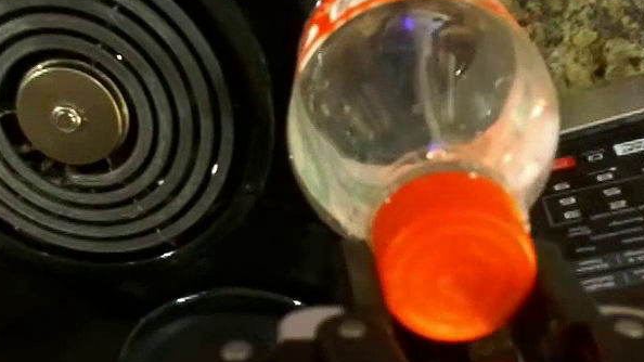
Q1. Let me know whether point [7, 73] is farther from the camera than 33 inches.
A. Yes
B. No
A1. B

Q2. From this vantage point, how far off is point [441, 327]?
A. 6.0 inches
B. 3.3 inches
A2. A

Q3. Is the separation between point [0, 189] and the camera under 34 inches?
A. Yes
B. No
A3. A

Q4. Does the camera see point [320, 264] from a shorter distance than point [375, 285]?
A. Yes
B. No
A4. B

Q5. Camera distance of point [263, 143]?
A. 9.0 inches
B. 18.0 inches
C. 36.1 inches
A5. B

